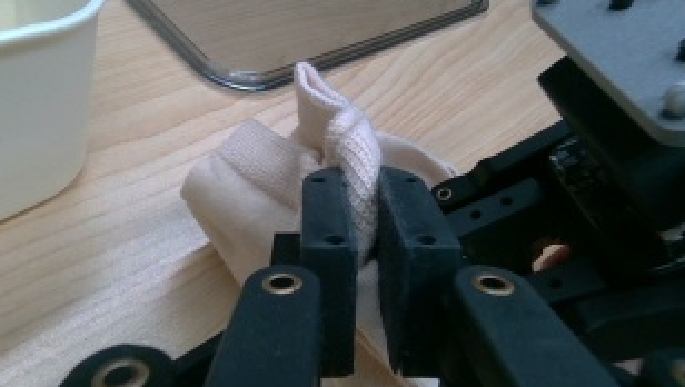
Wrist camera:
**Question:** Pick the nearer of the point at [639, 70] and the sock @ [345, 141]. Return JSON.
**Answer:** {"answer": "point at [639, 70]"}

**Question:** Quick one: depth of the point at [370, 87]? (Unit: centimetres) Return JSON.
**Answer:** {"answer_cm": 28.2}

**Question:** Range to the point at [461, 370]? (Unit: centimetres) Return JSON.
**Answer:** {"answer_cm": 7.4}

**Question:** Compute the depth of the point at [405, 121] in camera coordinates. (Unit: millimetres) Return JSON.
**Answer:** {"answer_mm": 276}

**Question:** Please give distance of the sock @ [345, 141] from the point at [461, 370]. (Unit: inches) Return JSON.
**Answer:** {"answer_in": 2.3}

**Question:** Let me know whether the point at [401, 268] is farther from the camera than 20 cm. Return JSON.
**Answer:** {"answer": false}

